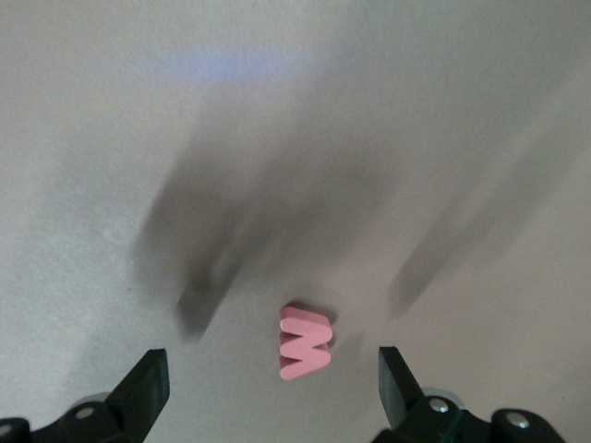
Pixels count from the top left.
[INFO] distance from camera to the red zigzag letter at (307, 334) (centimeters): 15.9
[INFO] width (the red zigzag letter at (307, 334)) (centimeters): 2.1
